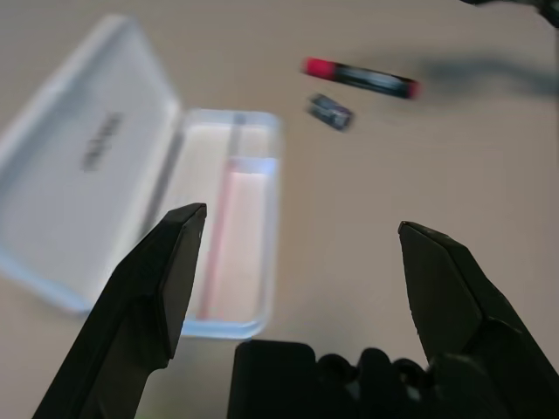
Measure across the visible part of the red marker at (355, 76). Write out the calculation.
True span ~ 12.5 cm
Opposite edges: (303, 64), (417, 91)
Span in the image = sqrt((417 - 303)**2 + (91 - 64)**2) = 117 px
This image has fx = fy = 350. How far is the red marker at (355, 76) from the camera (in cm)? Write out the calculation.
Distance = focal length * true span / span in the image = 350 * 12.5 / 117 = 37.4 cm
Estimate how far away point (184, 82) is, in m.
0.366
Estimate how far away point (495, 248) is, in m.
0.225
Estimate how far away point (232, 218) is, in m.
0.244
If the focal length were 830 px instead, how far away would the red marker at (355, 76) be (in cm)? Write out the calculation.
Distance = focal length * true span / span in the image = 830 * 12.5 / 117 = 88.7 cm
